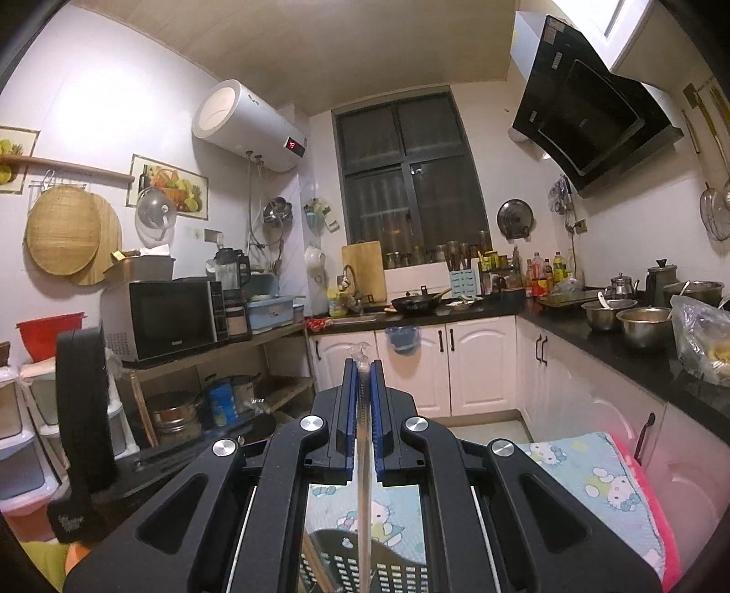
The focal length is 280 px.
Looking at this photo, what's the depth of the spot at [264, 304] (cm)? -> 141.1 cm
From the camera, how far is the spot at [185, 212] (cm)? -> 128.5 cm
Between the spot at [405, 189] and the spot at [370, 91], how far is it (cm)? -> 103.1 cm
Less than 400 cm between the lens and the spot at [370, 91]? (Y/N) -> Y
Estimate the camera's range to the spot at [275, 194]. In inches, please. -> 79.4 in
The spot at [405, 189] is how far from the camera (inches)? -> 87.2 in
